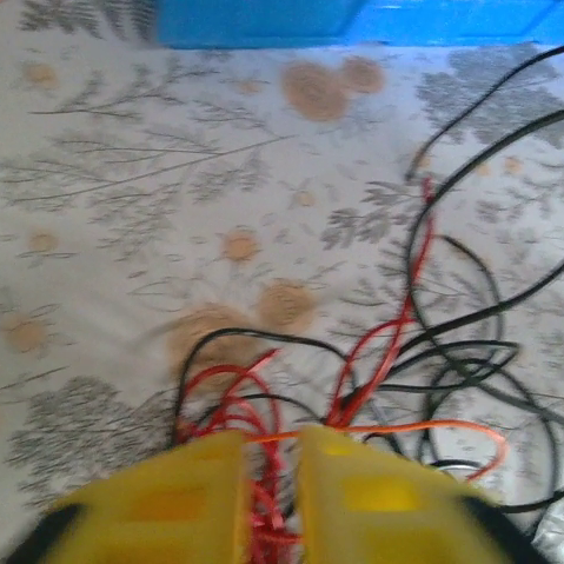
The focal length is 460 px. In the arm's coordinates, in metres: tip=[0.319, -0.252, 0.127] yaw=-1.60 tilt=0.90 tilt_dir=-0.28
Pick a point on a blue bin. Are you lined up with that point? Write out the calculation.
Blue bin: pixel (191, 22)
Where the gripper would land, going straight down: (193, 465)
Offset right in the image ≈ -0.018 m
Offset up in the image ≈ 0.203 m
Image right, in the arm's axes = (cos(yaw), sin(yaw)) = (cos(-1.60), sin(-1.60)) = (-0.029, -1.000)
Image up, in the arm's axes = (-sin(yaw), cos(yaw)) = (1.000, -0.029)
Move = offset right × image right + offset up × image up = -0.018 × (-0.029, -1.000) + 0.203 × (1.000, -0.029) = (0.204, 0.012) m
Target = tip + move = (0.319, -0.252) + (0.204, 0.012) = (0.523, -0.240) m
Distance to move = √(0.204² + 0.012²) = 0.204 m
Lined up (within 0.02 m)? 0.204 ≥ 0.02, so no
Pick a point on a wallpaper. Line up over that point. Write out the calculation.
Wallpaper: pixel (104, 199)
Where the gripper would land, going straight down: (193, 465)
Offset right in the image ≈ -0.049 m
Offset up in the image ≈ 0.118 m
Image right, in the arm's axes = (cos(yaw), sin(yaw)) = (cos(-1.60), sin(-1.60)) = (-0.029, -1.000)
Image up, in the arm's axes = (-sin(yaw), cos(yaw)) = (1.000, -0.029)
Move = offset right × image right + offset up × image up = -0.049 × (-0.029, -1.000) + 0.118 × (1.000, -0.029) = (0.119, 0.046) m
Target = tip + move = (0.319, -0.252) + (0.119, 0.046) = (0.438, -0.206) m
Distance to move = √(0.119² + 0.046²) = 0.128 m
Lined up before moving (within 0.02 m)? 0.128 ≥ 0.02, so no
